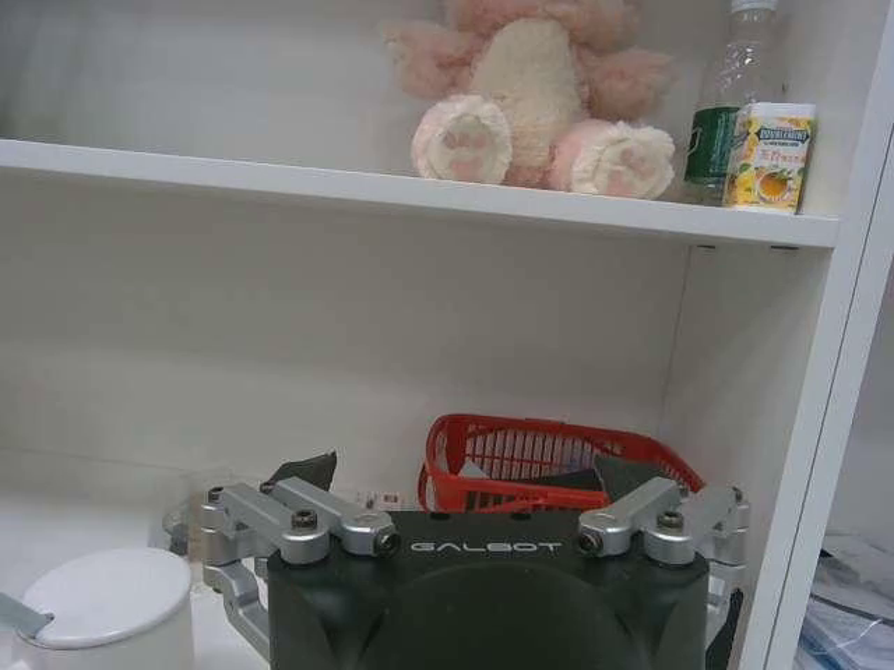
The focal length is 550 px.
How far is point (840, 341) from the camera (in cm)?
35.7
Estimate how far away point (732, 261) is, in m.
0.486
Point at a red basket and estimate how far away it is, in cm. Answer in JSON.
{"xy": [513, 450], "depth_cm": 62.1}
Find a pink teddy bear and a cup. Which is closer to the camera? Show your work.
Pink teddy bear: pixel (535, 83), depth ≈ 44.4 cm
Cup: pixel (116, 603), depth ≈ 29.5 cm
Depths: 29.5 < 44.4
Closer to the camera: cup
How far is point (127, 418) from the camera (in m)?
0.656
